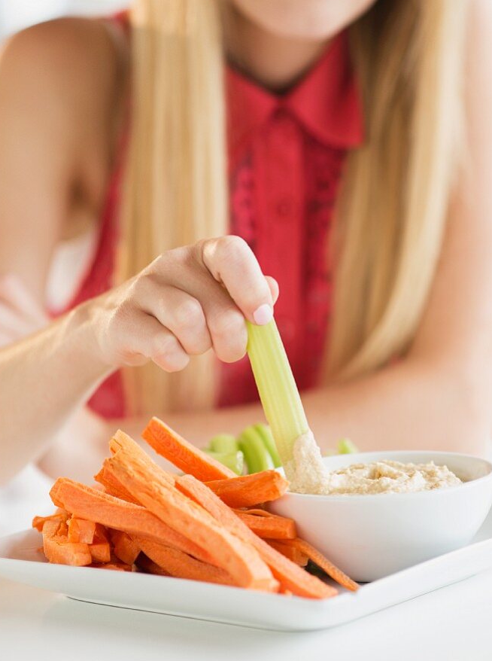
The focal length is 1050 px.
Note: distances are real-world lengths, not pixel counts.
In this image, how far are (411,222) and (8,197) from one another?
61cm

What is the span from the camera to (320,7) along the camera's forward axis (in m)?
1.48

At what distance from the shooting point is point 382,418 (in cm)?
135

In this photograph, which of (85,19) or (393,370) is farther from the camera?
(85,19)

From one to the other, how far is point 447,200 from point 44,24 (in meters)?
0.70

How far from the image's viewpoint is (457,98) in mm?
1660

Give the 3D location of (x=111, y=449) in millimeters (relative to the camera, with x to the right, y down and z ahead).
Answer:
(-89, 79, 702)

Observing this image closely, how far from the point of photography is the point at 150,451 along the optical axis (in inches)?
50.9

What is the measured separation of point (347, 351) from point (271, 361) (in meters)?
0.97

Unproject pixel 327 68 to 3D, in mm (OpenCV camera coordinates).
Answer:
(135, -434, 1735)

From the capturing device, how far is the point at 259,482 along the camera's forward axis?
68cm

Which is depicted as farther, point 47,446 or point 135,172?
point 135,172

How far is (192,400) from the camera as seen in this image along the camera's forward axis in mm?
1645

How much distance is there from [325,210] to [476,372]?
1.43ft

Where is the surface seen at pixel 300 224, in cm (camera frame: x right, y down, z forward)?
(9, -18, 175)

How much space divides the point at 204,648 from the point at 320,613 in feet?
0.25

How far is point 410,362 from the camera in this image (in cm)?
148

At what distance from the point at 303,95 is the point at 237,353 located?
1037mm

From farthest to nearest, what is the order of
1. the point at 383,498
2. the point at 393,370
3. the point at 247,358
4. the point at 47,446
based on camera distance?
the point at 247,358 → the point at 393,370 → the point at 47,446 → the point at 383,498

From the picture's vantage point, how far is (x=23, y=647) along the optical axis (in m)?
0.63

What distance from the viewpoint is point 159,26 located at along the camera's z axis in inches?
63.2

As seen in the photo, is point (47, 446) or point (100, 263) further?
point (100, 263)

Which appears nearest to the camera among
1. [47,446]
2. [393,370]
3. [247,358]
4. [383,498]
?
[383,498]
